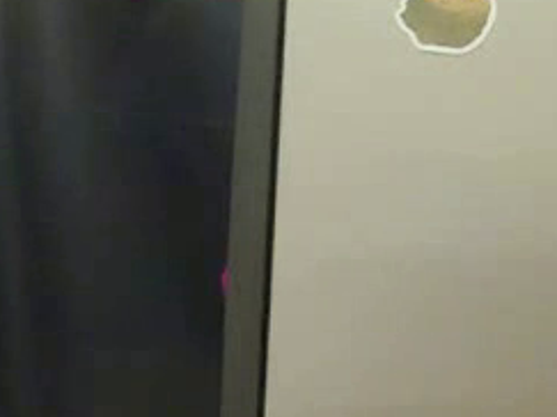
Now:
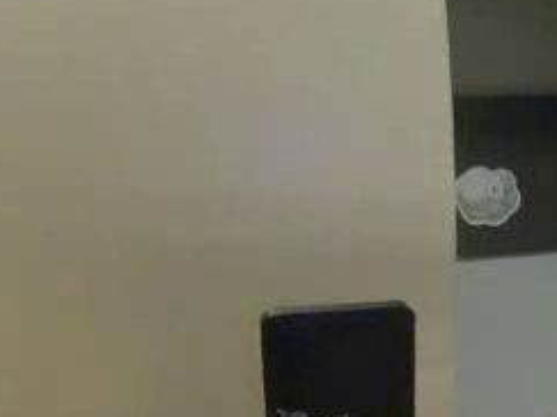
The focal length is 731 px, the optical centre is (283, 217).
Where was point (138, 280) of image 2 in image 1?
out of view
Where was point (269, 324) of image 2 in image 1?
out of view
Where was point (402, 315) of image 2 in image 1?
out of view
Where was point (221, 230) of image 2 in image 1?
out of view
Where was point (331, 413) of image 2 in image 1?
out of view
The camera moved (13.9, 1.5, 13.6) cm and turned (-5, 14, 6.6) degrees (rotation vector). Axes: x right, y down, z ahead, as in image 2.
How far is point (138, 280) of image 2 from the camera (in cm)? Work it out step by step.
Match in image 1: out of view, so can't triangulate
Depth ≈ 16.9 cm
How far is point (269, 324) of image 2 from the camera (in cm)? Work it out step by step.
Match in image 1: out of view, so can't triangulate
Depth ≈ 13.6 cm
